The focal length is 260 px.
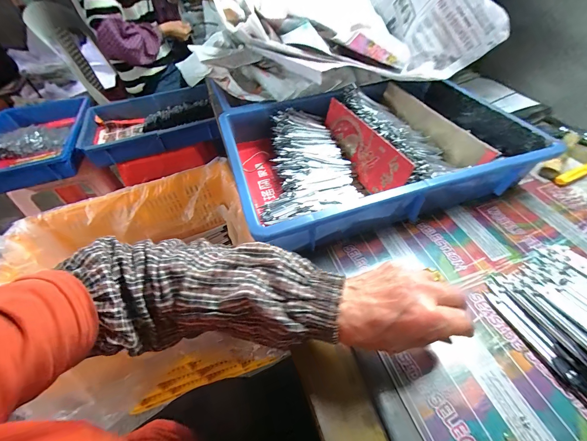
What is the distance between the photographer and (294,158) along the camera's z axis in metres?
0.422

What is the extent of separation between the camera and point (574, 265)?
0.304 m

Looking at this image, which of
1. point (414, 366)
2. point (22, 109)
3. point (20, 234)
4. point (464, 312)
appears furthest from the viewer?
point (22, 109)

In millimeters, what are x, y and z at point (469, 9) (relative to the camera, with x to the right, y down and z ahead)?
(267, -320, 397)

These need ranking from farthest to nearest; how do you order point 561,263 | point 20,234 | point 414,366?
1. point 20,234
2. point 561,263
3. point 414,366

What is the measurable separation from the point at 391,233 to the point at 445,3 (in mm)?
391

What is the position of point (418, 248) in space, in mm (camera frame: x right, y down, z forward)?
(168, 37, 351)

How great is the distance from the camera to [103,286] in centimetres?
22.0

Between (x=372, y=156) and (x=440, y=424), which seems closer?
(x=440, y=424)

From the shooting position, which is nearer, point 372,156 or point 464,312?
point 464,312

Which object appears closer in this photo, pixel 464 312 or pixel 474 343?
pixel 464 312

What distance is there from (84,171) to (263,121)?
0.693 meters

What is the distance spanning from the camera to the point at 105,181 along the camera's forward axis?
875 mm

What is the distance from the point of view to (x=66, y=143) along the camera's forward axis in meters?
0.889

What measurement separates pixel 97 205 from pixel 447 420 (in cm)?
74.8

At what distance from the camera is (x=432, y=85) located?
51.4 centimetres

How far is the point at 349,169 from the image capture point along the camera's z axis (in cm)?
42.9

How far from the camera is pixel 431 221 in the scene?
1.239ft

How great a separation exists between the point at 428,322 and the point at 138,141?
0.849 metres

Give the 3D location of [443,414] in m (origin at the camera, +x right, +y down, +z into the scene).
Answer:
(0.134, 0.173, 0.234)

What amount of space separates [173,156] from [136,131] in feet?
0.674

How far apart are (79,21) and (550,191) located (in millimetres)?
1698

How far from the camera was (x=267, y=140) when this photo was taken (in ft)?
1.655
